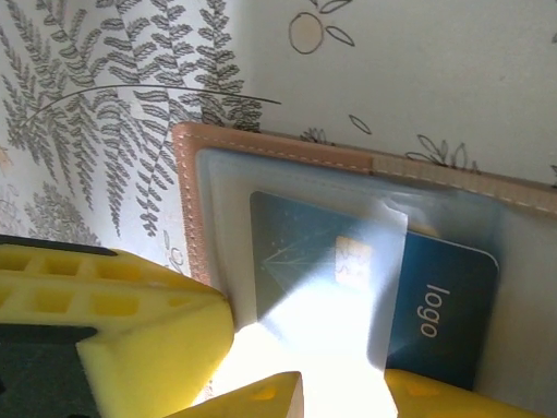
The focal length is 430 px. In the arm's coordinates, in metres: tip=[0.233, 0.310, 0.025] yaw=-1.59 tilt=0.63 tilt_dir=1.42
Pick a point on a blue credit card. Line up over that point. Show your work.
Blue credit card: pixel (444, 307)
Where the gripper would land: (357, 377)
Gap right in the image ≈ 0.019 m
Gap up in the image ≈ 0.023 m
Image right, in the arm's axes = (cos(yaw), sin(yaw)) = (cos(-1.59), sin(-1.59)) = (-0.019, -1.000)
Image up, in the arm's axes = (-sin(yaw), cos(yaw)) = (1.000, -0.019)
Move = gap right · image right + gap up · image up = 0.019 · (-0.019, -1.000) + 0.023 · (1.000, -0.019) = (0.023, -0.019) m
Goal = tip + move = (0.233, 0.310) + (0.023, -0.019) = (0.256, 0.291) m
Length of the move = √(0.023² + (-0.019)²) = 0.030 m
Lined up before moving (within 0.02 m)? 0.030 ≥ 0.02, so no
